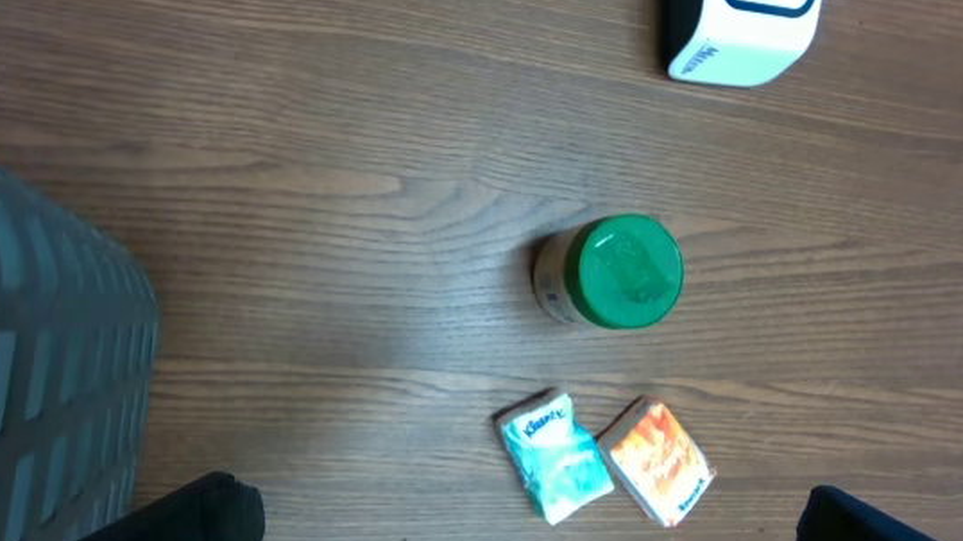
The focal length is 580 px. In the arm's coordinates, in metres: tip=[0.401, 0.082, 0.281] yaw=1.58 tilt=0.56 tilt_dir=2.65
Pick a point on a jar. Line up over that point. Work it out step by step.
Jar: at (611, 264)
Where the gripper would land: (391, 365)
Gap right in the image ≈ 0.112 m
Gap up in the image ≈ 0.061 m
Image right, in the arm's axes = (cos(yaw), sin(yaw)) = (cos(1.58), sin(1.58)) = (-0.009, 1.000)
Image up, in the arm's axes = (-sin(yaw), cos(yaw)) = (-1.000, -0.009)
Move = gap right × image right + gap up × image up = 0.112 × (-0.009, 1.000) + 0.061 × (-1.000, -0.009) = (-0.062, 0.111) m
New position = tip + move = (0.401, 0.082) + (-0.062, 0.111) = (0.339, 0.193) m
Length of the move = √((-0.062)² + 0.111²) = 0.127 m
Already lined up (within 0.02 m)? 0.127 ≥ 0.02, so no
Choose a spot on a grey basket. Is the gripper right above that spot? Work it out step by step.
Grey basket: at (52, 307)
Where the gripper would land: (391, 365)
Gap right in the image ≈ -0.113 m
Gap up in the image ≈ 0.033 m
Image right, in the arm's axes = (cos(yaw), sin(yaw)) = (cos(1.58), sin(1.58)) = (-0.009, 1.000)
Image up, in the arm's axes = (-sin(yaw), cos(yaw)) = (-1.000, -0.009)
Move = gap right × image right + gap up × image up = -0.113 × (-0.009, 1.000) + 0.033 × (-1.000, -0.009) = (-0.032, -0.113) m
New position = tip + move = (0.401, 0.082) + (-0.032, -0.113) = (0.369, -0.031) m
Length of the move = √((-0.032)² + (-0.113)²) = 0.117 m
Lined up (within 0.02 m)? 0.117 ≥ 0.02, so no
